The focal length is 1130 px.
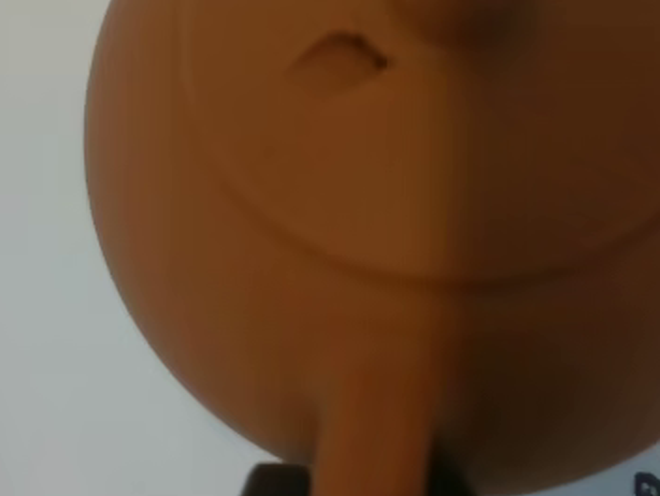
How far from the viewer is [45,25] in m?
0.299

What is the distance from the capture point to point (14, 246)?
33.0 cm

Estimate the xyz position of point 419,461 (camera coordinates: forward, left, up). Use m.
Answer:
(0.096, -0.008, -0.018)

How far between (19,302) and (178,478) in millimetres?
73

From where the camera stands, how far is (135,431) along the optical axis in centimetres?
31.7

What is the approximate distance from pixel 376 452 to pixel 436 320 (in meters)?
0.017

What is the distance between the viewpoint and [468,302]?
0.108 meters

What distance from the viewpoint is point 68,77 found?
0.977 ft

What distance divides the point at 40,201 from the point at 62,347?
0.043 metres

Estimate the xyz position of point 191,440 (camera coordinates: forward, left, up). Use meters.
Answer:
(0.303, 0.037, -0.051)

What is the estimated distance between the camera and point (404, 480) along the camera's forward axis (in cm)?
9.4

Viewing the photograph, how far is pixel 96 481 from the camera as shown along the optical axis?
1.095 feet

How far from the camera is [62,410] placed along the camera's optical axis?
1.101 ft

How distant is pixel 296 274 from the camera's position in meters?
0.109

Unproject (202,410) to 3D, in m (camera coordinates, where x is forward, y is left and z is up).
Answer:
(0.297, 0.033, -0.042)

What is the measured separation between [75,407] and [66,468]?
2.3 cm
